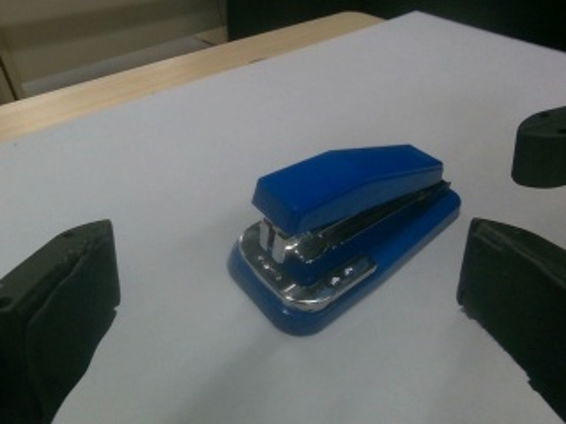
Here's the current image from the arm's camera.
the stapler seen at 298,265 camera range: 16.5 cm
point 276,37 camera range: 48.1 cm
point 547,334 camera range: 7.1 cm
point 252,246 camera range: 17.4 cm
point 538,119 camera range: 14.7 cm
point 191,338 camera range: 15.8 cm
